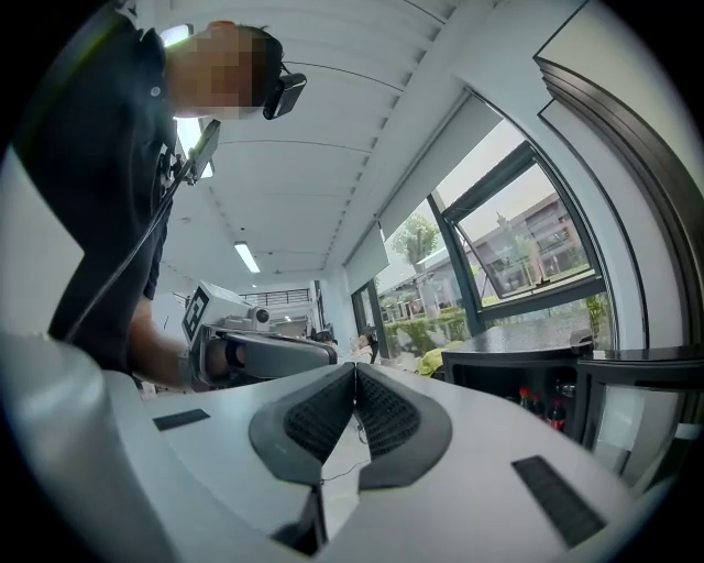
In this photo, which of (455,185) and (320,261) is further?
(320,261)

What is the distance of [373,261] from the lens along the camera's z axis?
244.5cm

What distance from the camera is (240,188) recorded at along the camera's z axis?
5.294 feet

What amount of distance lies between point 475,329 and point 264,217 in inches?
111.89

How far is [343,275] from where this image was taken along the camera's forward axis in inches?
145.97

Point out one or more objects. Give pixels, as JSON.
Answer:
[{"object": "bottles", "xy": [526, 398]}]

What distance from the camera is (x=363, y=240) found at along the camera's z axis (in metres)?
2.722

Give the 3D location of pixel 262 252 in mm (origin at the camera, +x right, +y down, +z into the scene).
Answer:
(-1871, -585, 3081)

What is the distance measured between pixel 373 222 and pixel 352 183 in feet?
2.111

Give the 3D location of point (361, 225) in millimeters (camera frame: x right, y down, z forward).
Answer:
(97, -848, 2470)

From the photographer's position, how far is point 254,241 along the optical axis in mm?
2688

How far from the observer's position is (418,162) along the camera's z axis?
1372mm

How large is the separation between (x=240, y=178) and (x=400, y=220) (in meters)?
1.892

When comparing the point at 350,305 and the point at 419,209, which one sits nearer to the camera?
the point at 419,209

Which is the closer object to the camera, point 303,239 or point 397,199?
point 397,199

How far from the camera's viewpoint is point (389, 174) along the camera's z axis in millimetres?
1601

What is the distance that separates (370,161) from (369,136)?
296 mm

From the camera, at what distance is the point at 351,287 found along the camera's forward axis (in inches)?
136.18
